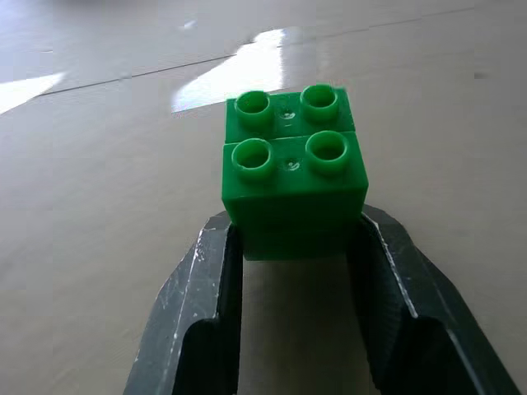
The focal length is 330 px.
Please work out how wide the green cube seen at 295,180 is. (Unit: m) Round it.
0.03 meters wide.
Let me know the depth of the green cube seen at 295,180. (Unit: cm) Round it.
Close to 8 centimeters.
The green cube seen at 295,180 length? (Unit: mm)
Roughly 47 millimeters.
